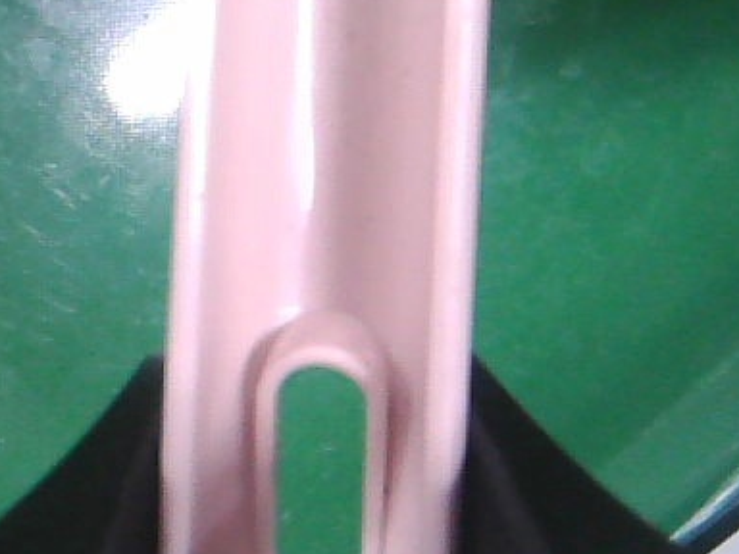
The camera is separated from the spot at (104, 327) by twenty-five centimetres.
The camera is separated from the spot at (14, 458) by twenty-eight centimetres.
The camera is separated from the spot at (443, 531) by eight centimetres.
